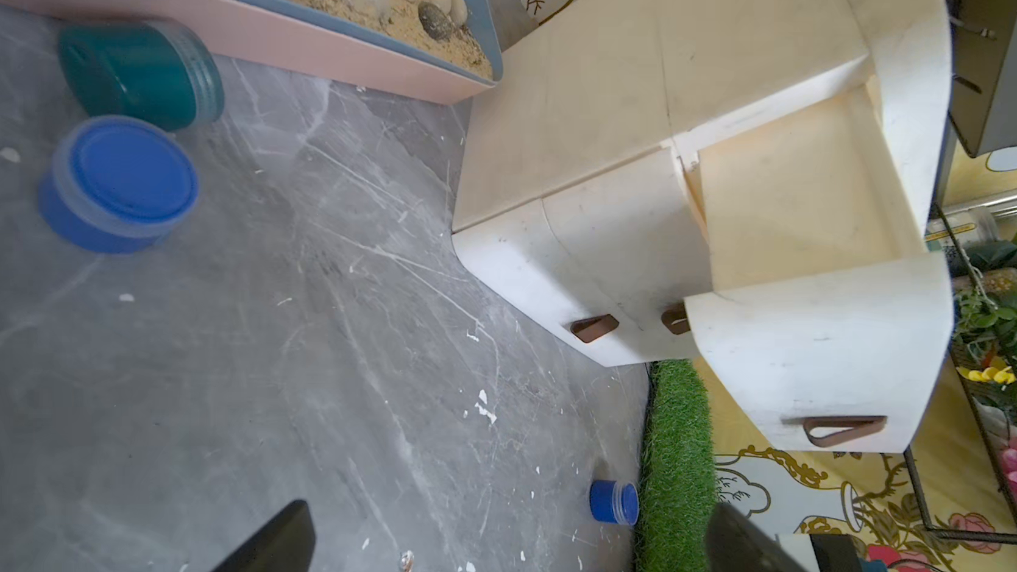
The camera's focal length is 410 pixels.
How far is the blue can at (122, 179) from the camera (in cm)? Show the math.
Physical span ≈ 4.4 cm
Edge pixels: (66, 238), (166, 135)
Span in the image = √((166 - 66)² + (238 - 135)²) = 144 px
Depth = focal length · physical span / span in the image = 410 · 4.4 / 144 = 12.5 cm
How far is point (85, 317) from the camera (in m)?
0.14
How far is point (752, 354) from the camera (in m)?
0.17
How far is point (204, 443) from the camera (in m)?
0.15
